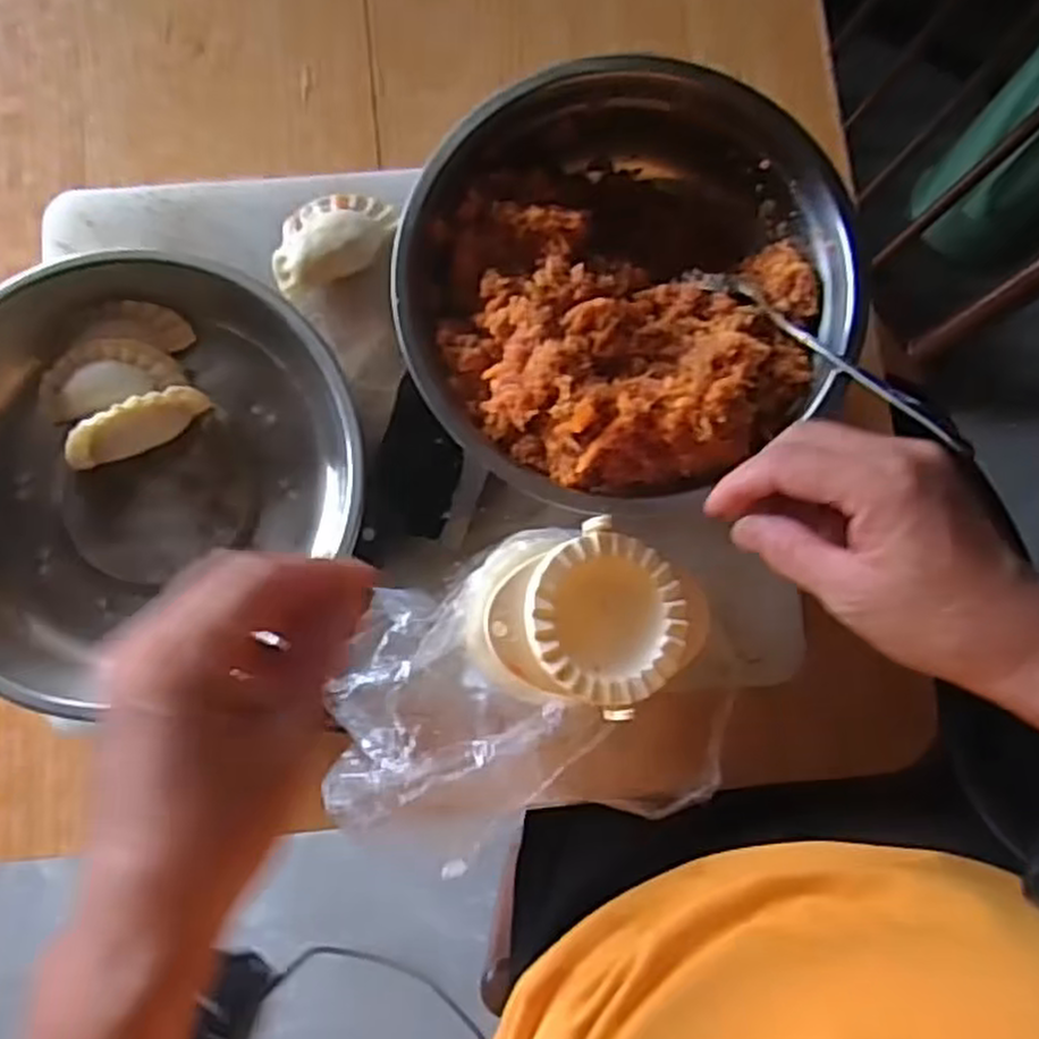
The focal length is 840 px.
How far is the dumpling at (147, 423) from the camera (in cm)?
44.3
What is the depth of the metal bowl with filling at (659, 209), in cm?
43.1
